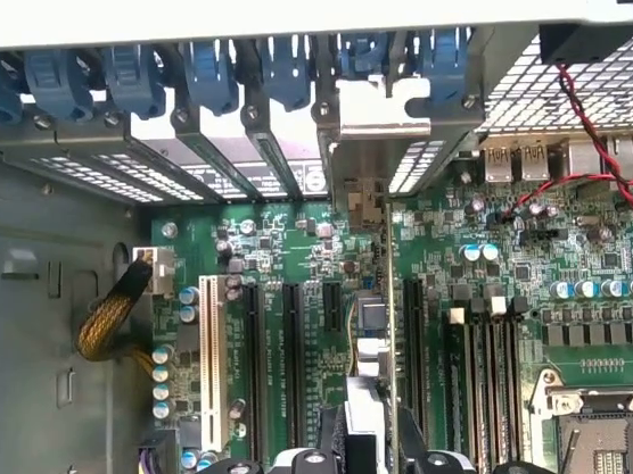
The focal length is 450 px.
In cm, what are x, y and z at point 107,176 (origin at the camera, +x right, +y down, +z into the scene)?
(-7.9, -2.3, 17.3)

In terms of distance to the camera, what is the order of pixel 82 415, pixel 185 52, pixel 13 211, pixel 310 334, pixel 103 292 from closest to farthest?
pixel 185 52 < pixel 13 211 < pixel 82 415 < pixel 103 292 < pixel 310 334

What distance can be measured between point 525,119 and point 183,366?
0.201 metres

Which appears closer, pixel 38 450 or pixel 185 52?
pixel 185 52

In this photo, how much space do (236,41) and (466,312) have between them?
162 mm

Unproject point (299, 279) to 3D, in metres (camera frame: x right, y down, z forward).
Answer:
(-0.009, 0.022, 0.235)

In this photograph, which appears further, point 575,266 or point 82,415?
point 575,266

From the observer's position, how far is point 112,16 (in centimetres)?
9.0

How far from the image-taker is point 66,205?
0.183 m

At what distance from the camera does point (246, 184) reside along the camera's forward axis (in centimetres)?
20.8

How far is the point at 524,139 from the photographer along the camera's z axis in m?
0.208

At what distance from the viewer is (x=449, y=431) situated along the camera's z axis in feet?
0.725

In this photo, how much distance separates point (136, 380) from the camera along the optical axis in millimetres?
230

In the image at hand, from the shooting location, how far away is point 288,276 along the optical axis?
23.6 centimetres

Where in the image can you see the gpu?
(364, 352)

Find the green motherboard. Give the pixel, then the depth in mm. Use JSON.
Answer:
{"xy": [297, 260], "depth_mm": 236}

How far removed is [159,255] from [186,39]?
148 mm

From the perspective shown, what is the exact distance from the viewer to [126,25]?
0.090 m

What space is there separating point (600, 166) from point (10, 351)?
249 millimetres
